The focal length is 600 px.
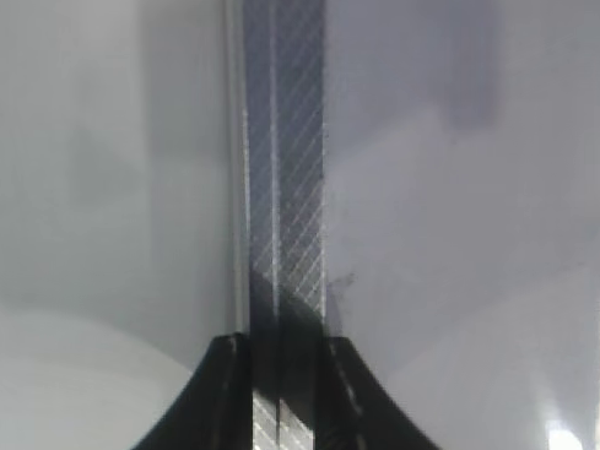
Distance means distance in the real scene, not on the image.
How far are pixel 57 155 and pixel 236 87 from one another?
0.127 feet

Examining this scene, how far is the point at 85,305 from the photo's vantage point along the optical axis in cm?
11.7

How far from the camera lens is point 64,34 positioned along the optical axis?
0.103 meters

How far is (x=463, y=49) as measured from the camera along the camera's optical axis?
0.136 meters

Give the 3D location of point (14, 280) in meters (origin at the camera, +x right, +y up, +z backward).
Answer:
(-0.054, -0.010, -0.113)

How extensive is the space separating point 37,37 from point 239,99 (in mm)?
39

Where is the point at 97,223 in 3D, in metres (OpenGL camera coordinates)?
(-0.039, 0.000, -0.115)

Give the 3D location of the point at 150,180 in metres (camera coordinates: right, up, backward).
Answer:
(-0.031, 0.009, -0.124)

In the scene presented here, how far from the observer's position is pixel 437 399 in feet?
0.500

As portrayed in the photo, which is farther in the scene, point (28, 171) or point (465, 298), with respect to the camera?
point (465, 298)

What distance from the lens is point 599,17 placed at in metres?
0.143

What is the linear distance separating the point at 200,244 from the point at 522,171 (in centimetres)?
7.8

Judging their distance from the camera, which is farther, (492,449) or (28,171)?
(492,449)

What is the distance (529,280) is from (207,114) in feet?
0.291

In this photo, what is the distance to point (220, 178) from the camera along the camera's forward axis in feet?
0.425

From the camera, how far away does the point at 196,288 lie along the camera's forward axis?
129mm

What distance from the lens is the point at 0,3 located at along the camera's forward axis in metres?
0.102

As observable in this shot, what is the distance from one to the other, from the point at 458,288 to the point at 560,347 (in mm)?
34

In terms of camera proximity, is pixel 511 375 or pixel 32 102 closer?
pixel 32 102

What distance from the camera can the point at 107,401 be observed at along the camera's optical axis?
0.401ft
